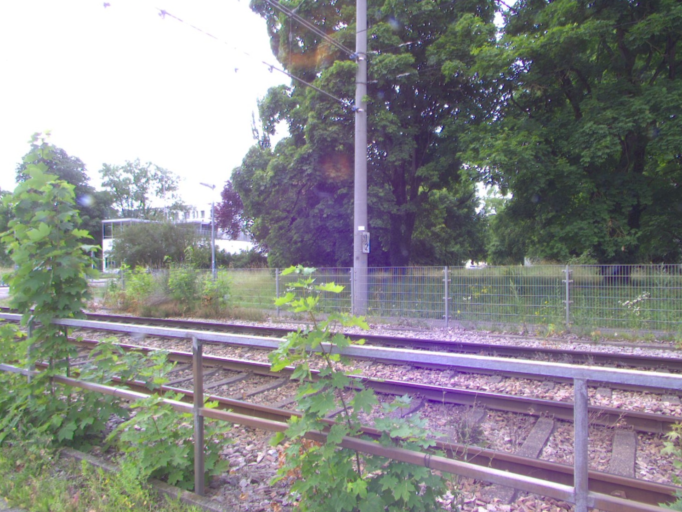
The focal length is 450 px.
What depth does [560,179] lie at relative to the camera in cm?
1188

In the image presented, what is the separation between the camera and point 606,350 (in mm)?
7640

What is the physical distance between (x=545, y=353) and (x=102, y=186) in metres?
85.8

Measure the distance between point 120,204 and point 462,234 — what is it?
194 feet

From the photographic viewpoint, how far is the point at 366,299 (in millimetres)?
13982

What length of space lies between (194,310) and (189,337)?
460cm

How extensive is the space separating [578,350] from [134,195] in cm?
7593

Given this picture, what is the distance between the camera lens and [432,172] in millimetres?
15107

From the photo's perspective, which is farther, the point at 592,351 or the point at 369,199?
the point at 369,199

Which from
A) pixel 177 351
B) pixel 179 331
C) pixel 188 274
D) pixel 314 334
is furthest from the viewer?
pixel 188 274

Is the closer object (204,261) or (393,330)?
(393,330)

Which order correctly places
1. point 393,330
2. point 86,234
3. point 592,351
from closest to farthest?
point 86,234, point 592,351, point 393,330

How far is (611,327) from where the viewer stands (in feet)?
33.2

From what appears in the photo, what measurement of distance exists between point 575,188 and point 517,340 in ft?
22.1

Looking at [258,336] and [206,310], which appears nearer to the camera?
[258,336]

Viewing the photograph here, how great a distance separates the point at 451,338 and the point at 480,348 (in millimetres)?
1444

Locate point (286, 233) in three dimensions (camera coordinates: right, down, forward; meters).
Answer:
(-2.22, -0.86, 18.53)

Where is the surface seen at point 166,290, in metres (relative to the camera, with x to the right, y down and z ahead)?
(-5.78, 1.12, 15.35)

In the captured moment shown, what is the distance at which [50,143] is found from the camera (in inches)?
153

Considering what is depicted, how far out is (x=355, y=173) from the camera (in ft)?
46.1

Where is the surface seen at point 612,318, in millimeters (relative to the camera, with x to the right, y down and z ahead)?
(6733, 1488, 10785)

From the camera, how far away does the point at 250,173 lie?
54.4 ft

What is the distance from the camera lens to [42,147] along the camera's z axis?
12.8 feet
